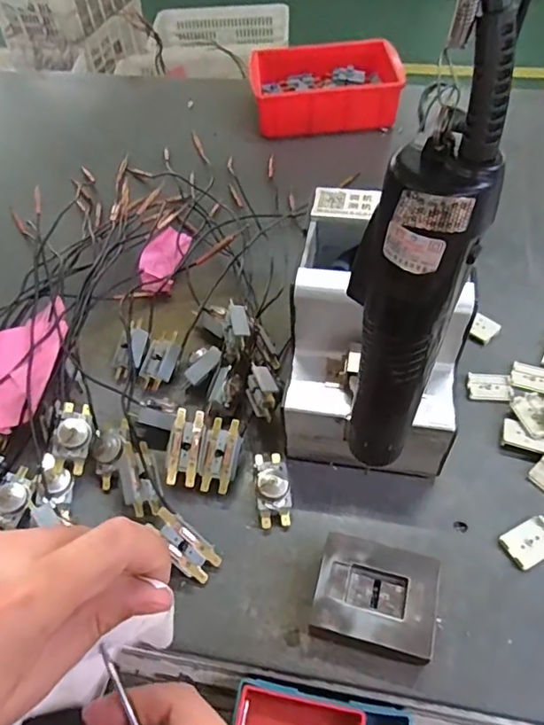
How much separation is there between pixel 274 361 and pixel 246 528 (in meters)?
0.153

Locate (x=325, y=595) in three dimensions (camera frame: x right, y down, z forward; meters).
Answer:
(0.037, 0.159, 0.364)

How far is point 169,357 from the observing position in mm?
492

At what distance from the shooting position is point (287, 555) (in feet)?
1.327

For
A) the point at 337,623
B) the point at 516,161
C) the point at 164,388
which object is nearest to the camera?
the point at 337,623

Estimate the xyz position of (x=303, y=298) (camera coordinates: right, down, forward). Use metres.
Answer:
(0.023, -0.046, 0.383)

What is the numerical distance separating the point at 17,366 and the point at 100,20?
209.0 cm

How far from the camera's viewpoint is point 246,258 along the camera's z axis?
0.584 meters

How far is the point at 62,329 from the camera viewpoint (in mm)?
487

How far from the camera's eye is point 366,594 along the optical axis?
1.214ft

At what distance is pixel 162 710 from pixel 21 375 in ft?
1.051

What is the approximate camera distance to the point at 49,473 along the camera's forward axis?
1.388 feet

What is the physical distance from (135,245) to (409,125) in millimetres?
415

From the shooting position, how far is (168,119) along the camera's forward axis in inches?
31.61

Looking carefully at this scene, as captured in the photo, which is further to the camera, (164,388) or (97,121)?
(97,121)

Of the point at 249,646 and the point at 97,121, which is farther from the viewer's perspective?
the point at 97,121

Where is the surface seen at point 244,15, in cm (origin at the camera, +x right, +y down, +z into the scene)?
(-10.5, -135.2, 207.5)

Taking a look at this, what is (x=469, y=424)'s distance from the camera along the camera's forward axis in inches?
18.21

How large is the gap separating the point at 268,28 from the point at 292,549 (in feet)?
7.295

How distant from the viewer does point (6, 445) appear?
437 millimetres

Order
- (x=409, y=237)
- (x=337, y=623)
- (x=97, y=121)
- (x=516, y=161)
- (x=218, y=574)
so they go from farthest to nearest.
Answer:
(x=97, y=121), (x=516, y=161), (x=218, y=574), (x=337, y=623), (x=409, y=237)

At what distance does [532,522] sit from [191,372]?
302mm
